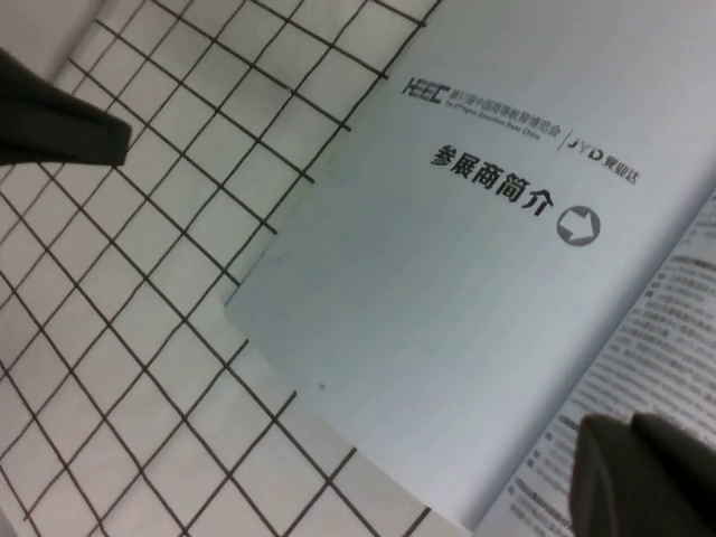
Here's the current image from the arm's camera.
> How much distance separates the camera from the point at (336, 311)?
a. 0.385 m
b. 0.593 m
a.
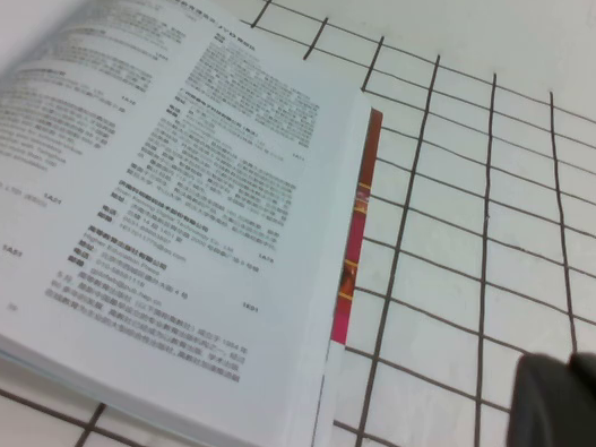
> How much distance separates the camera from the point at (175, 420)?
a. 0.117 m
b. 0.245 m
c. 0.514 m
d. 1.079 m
b.
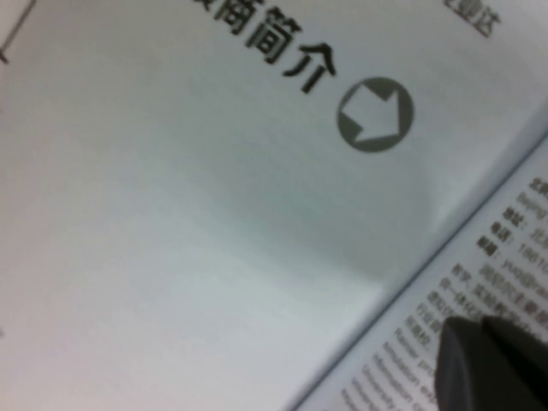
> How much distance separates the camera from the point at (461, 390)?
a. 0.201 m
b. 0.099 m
b.
